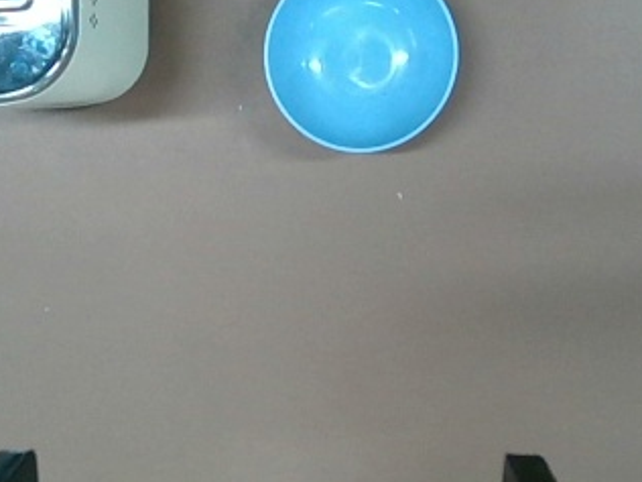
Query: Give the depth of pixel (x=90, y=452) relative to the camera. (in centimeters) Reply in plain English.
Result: The range from the camera to pixel (x=90, y=452) is 64.5 centimeters.
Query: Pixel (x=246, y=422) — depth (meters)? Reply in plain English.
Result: Pixel (x=246, y=422) has a depth from the camera of 0.635 meters.
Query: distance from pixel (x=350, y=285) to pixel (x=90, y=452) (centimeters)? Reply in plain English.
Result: Between pixel (x=350, y=285) and pixel (x=90, y=452), the distance is 25.2 centimeters.
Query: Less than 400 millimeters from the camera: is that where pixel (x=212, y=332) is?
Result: no
